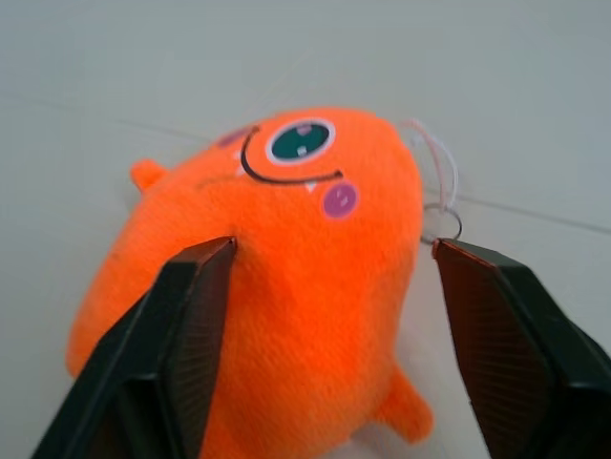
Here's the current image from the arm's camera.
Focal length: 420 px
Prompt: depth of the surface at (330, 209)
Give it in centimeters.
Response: approximately 10.7 centimeters

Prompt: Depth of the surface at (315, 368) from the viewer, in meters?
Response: approximately 0.090 meters

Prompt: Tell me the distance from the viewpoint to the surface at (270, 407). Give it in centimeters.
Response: approximately 8.9 centimeters

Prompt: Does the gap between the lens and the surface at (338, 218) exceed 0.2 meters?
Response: no

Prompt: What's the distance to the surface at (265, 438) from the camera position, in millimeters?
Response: approximately 90 millimeters

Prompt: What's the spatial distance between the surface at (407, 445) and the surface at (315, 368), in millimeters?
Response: approximately 44 millimeters

